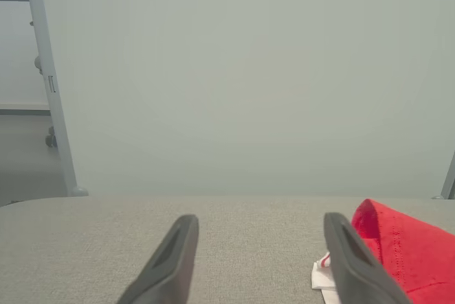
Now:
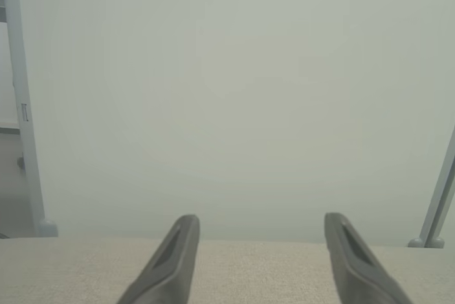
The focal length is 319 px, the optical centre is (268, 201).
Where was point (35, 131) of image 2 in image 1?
[62, 102]
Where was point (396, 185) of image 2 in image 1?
[417, 140]
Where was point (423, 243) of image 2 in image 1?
[447, 195]
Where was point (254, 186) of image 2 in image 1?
[272, 146]
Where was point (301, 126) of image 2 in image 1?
[318, 83]
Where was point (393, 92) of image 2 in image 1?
[413, 42]
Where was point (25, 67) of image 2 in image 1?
[48, 39]
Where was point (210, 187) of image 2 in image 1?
[230, 149]
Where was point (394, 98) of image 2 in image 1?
[413, 48]
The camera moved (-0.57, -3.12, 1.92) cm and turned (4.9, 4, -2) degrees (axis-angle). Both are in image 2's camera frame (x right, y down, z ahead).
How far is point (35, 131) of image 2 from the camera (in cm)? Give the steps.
Same point in image 1: (62, 102)
Lens distortion: too large to triangulate
Depth ≈ 62.9 cm
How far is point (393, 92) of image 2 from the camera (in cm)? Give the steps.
Same point in image 1: (413, 42)
Lens distortion: small
Corrected for the turn = (413, 42) rotated by (-4.9, -4, 2) degrees = (387, 83)
Disparity in y = 83 - 92 = -9 px, too small to triangulate
Depth ≈ 70.9 cm
